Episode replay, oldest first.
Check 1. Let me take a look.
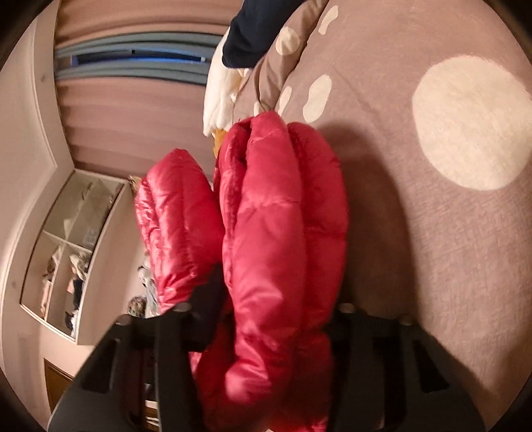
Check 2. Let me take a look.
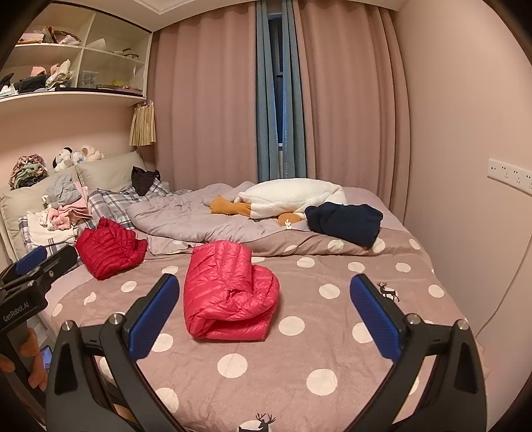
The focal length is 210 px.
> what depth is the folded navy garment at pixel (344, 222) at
It's 818 millimetres away.
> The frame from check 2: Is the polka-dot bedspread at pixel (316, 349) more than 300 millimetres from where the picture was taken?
Yep
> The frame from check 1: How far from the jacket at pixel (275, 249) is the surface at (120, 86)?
approx 1792 millimetres
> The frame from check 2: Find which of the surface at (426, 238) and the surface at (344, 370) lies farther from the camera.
That would be the surface at (426, 238).
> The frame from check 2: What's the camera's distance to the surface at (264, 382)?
That's 325 millimetres.
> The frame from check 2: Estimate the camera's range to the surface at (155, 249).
The surface at (155, 249) sits about 885 millimetres away.
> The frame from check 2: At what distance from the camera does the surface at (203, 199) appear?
1426 millimetres or so.
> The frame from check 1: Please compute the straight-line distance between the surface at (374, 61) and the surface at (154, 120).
Around 1705 millimetres.
